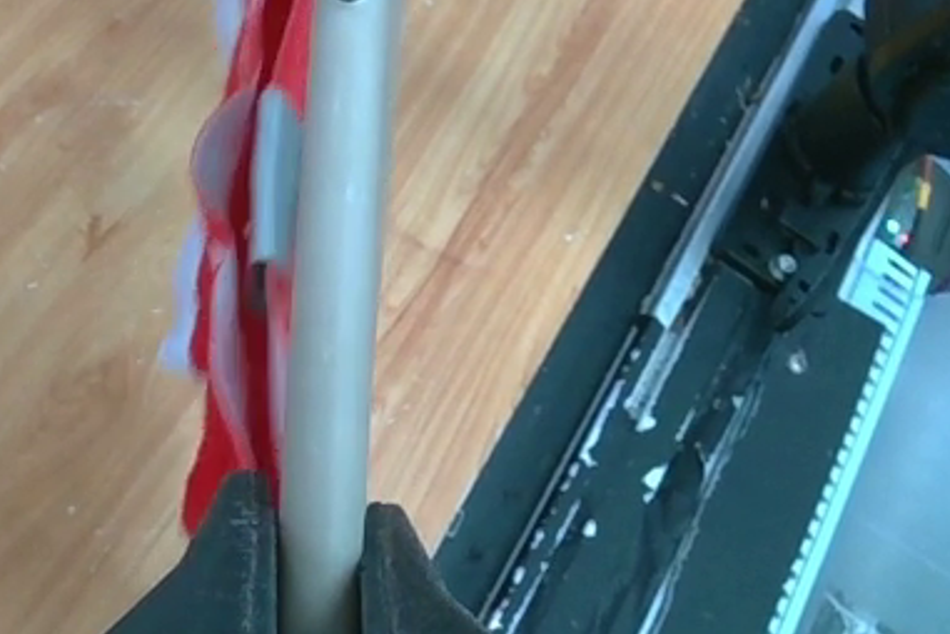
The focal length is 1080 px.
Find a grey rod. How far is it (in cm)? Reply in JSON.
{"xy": [357, 33], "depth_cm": 13.2}
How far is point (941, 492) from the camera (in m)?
0.54
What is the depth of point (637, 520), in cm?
49.9
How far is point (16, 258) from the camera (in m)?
0.47
